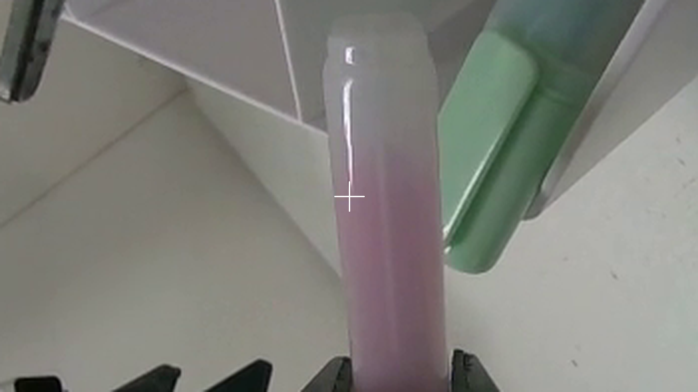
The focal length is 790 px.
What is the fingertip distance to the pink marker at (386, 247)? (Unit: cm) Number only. 5.2
